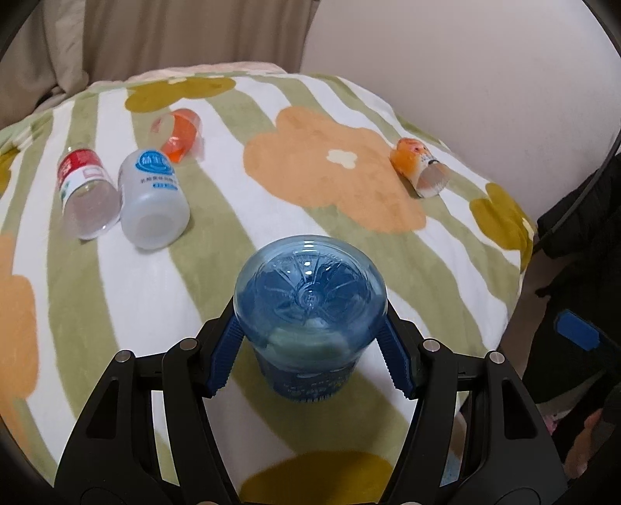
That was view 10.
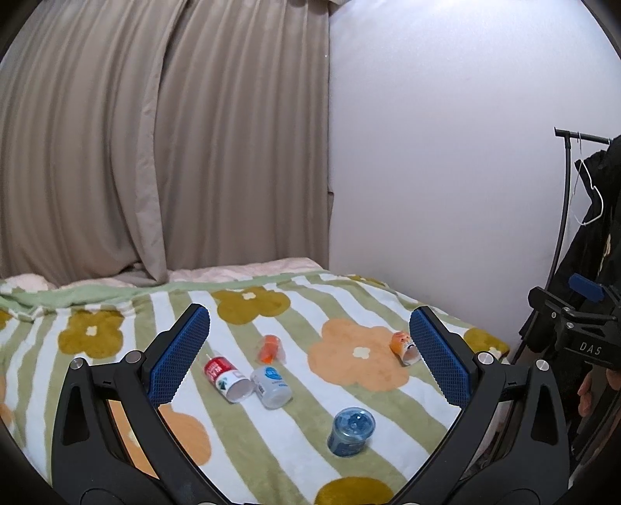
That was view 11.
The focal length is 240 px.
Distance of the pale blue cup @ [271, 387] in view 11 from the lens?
15.6 inches
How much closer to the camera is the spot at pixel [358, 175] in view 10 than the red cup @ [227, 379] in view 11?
2.9 inches
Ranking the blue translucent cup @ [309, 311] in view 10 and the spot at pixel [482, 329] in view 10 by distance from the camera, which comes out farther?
The spot at pixel [482, 329] in view 10
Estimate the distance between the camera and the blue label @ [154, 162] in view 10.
6.2 inches
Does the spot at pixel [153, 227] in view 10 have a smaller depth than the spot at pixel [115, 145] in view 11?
Yes
